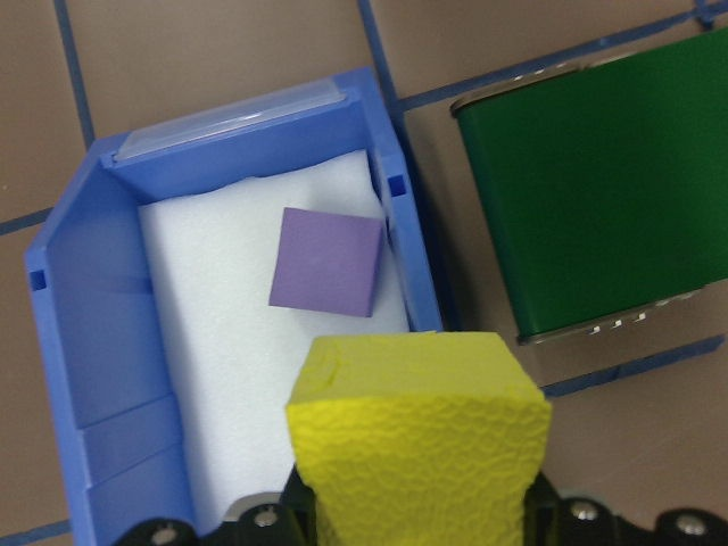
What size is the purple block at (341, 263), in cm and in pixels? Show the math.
True span ≈ 6.0 cm
Edge pixels: (278, 256), (377, 268)
Span in pixels = √((377 - 278)² + (268 - 256)²) = 100 px
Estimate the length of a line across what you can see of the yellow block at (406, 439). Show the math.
True span ≈ 5.8 cm
Edge pixels: (292, 439), (545, 439)
Span in pixels = 545 - 292 = 253 px
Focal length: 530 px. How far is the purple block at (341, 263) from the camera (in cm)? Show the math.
Distance = focal length × true span / span in pixels = 530 × 6.0 / 100 = 31.8 cm
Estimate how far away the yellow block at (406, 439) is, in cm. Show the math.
Distance = focal length × true span / span in pixels = 530 × 5.8 / 253 = 12.2 cm
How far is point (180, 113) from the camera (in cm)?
42.1
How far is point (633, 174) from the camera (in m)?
0.328
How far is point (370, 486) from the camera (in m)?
0.123
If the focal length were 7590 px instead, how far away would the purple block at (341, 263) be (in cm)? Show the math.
Distance = focal length × true span / span in pixels = 7590 × 6.0 / 100 = 455.4 cm
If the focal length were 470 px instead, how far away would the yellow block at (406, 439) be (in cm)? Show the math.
Distance = focal length × true span / span in pixels = 470 × 5.8 / 253 = 10.8 cm
